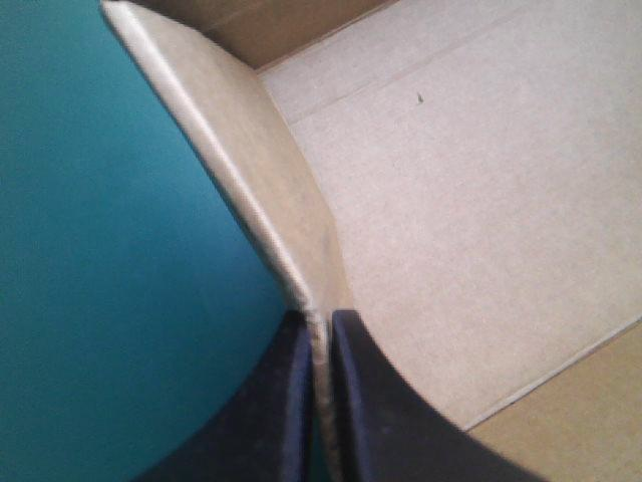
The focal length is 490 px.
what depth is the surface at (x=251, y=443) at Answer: around 0.067 metres
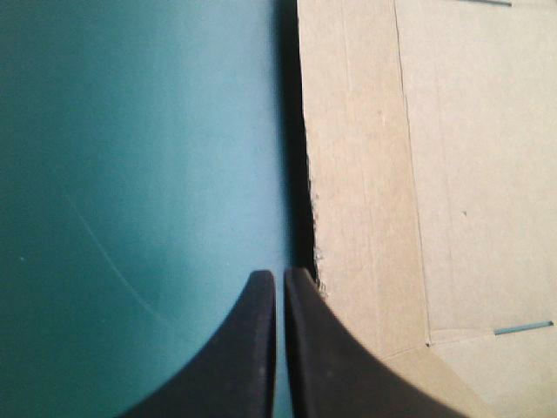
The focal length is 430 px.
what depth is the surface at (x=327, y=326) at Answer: around 0.085 metres
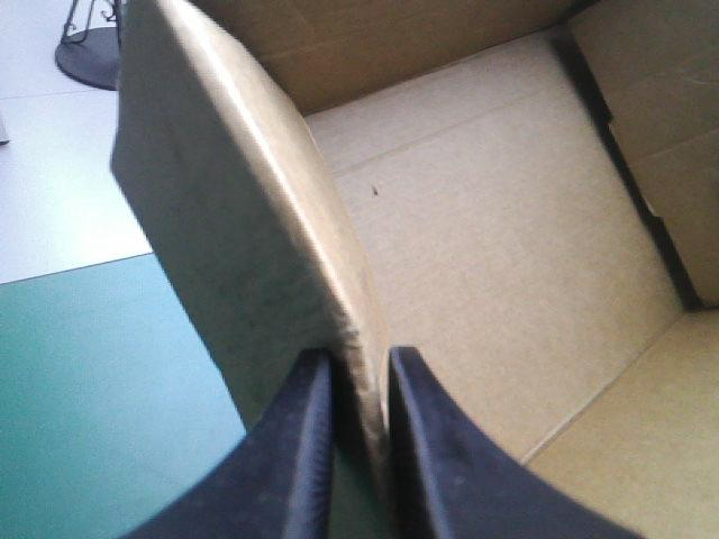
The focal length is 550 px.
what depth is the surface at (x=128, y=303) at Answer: around 0.503 metres
